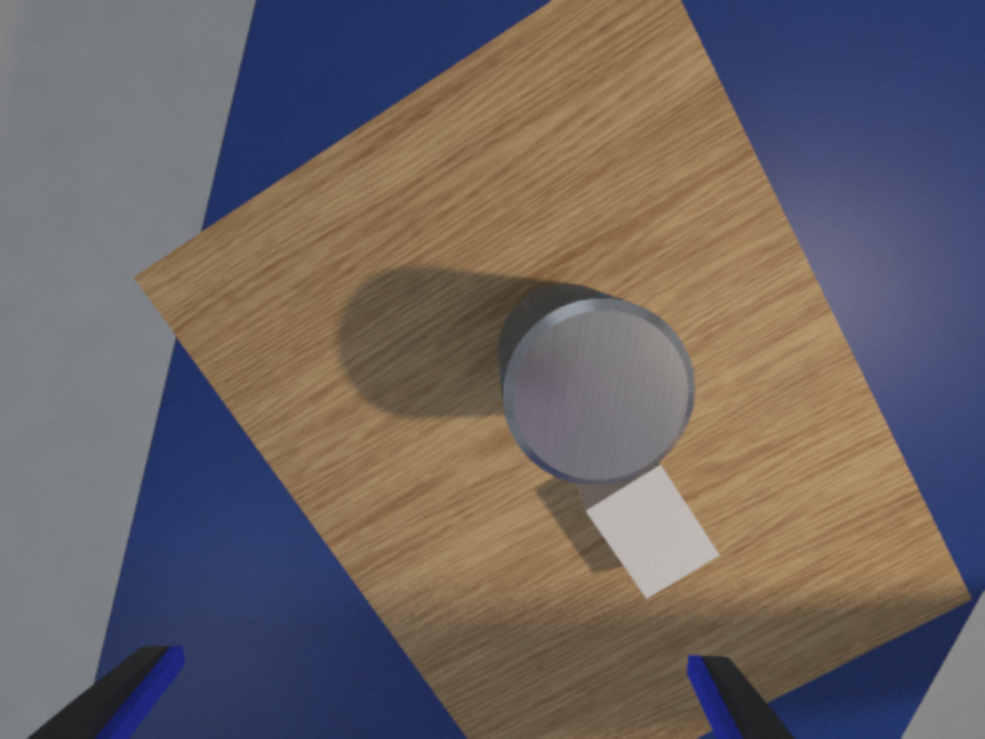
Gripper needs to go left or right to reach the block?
Right.
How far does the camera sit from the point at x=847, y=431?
Approximately 33.8 centimetres.
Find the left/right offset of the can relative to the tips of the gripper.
Right 4.8 centimetres.
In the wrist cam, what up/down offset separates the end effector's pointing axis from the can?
Up 2.7 centimetres.
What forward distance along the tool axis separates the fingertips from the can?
Approximately 11.6 centimetres.
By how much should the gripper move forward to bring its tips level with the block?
Approximately 19.2 centimetres.
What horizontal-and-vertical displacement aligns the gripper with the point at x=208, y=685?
Left 17.1 centimetres / down 19.4 centimetres.
